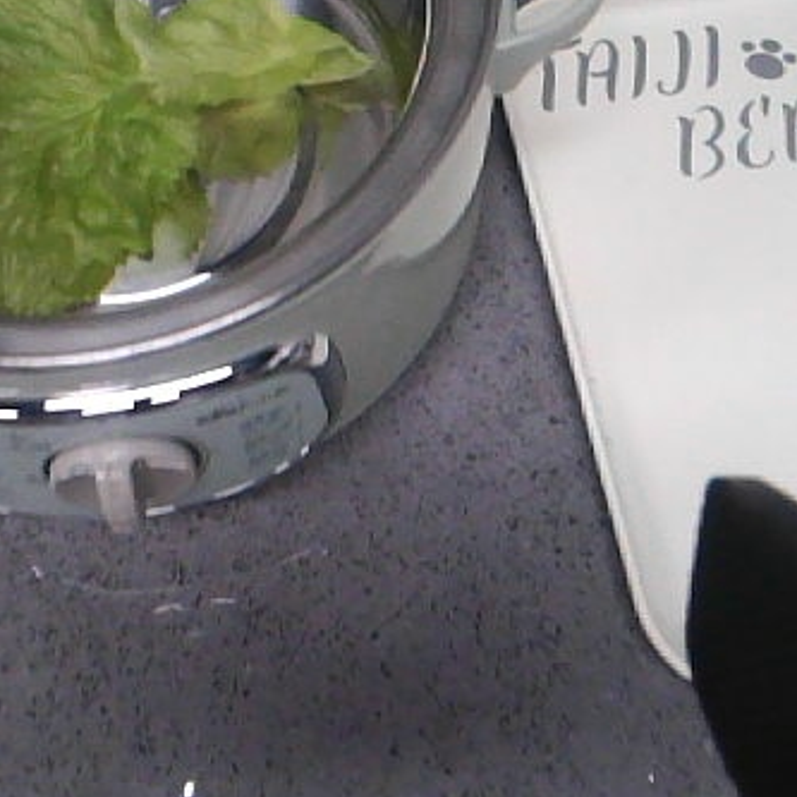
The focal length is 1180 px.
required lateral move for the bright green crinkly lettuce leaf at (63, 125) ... left
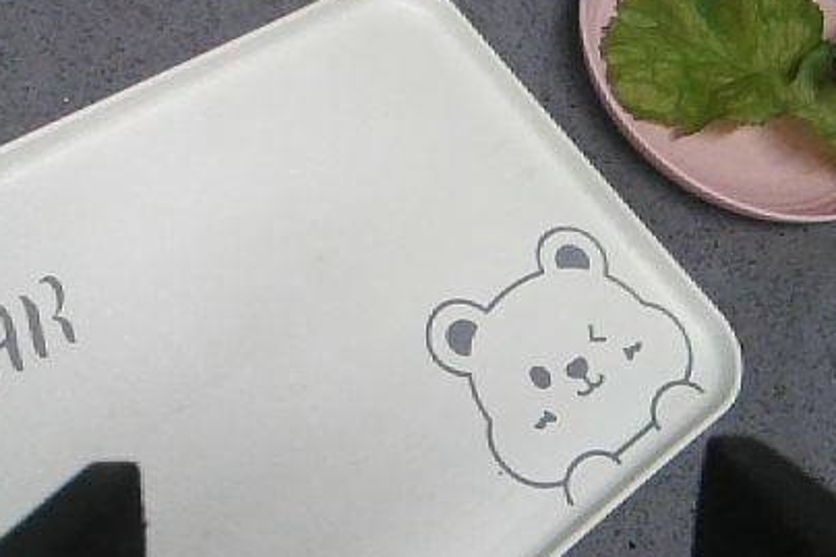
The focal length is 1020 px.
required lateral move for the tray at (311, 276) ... left
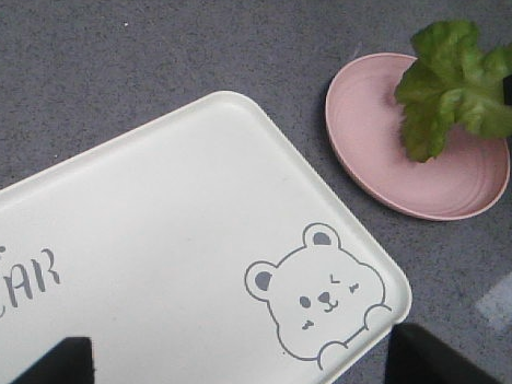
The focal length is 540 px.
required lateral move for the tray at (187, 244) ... left
